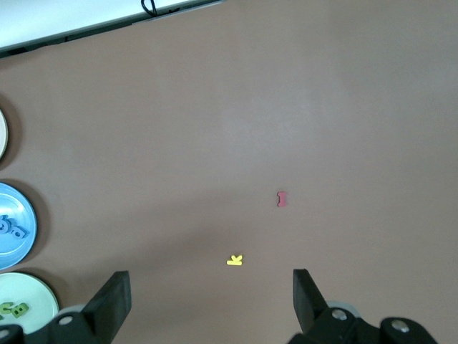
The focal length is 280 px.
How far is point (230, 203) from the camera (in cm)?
61.8
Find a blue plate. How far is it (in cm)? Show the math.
Position in the image: (18, 218)
Opposite edges: (18, 191), (18, 261)
Span in pixels = 261 - 191 = 70 px
Actual span ≈ 15.7 cm
Depth = focal length · actual span / span in pixels = 280 · 15.7 / 70 = 62.8 cm
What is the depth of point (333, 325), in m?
0.10
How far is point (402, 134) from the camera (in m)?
0.60
